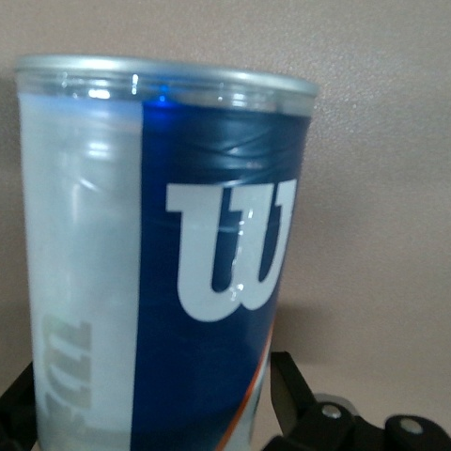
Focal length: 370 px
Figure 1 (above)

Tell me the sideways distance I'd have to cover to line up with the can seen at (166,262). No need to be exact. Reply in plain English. It comes to 5 mm right.
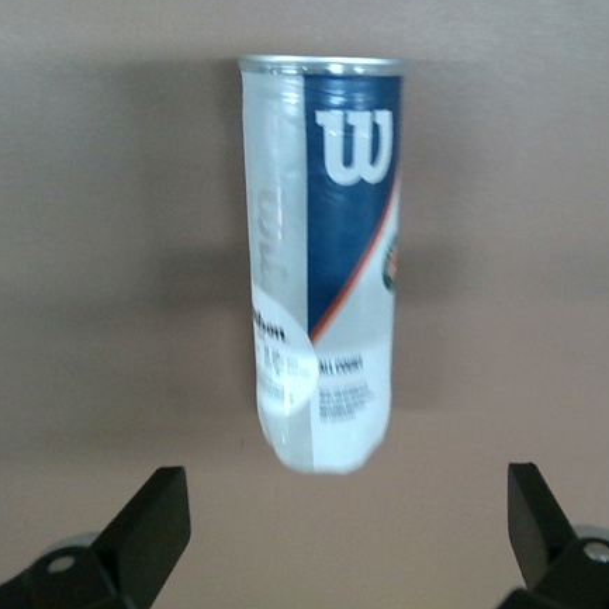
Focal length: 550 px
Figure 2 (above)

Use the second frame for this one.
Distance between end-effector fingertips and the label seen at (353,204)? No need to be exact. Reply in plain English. That's about 111 mm.
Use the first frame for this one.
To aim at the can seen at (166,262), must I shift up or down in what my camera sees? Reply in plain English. Up, in the camera frame.
